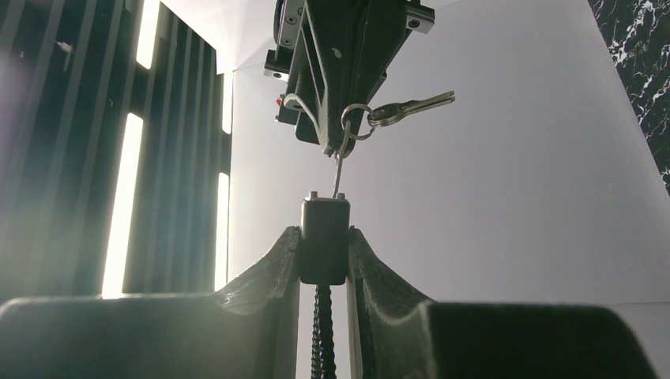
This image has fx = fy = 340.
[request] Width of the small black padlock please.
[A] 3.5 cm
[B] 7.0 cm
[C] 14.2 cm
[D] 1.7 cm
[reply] [D] 1.7 cm
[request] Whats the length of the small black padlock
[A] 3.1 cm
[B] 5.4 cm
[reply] [A] 3.1 cm
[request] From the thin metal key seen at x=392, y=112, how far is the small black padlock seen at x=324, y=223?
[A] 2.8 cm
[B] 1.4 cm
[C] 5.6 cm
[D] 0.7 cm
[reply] [C] 5.6 cm
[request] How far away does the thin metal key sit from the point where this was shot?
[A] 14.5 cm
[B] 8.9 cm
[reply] [A] 14.5 cm
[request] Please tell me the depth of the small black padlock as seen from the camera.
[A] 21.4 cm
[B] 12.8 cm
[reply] [B] 12.8 cm
